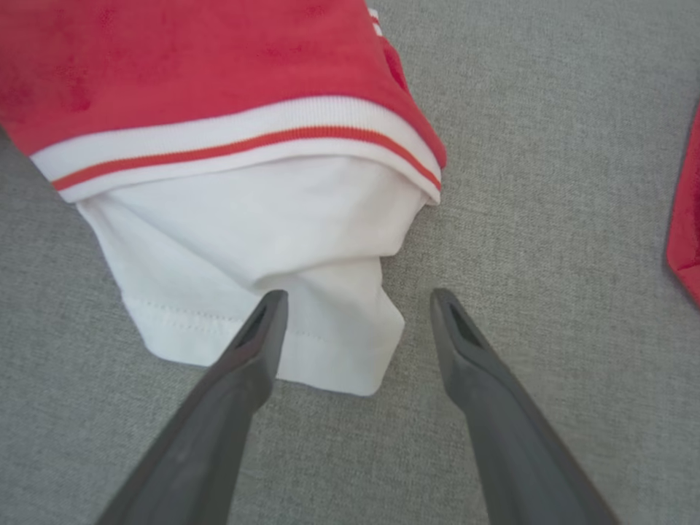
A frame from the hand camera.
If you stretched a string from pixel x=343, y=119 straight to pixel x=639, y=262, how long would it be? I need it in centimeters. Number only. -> 12.4
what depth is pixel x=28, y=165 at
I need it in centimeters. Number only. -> 14.7
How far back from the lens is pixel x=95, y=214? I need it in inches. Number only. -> 4.6
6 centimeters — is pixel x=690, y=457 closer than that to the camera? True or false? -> false
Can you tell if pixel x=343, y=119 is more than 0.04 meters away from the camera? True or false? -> true
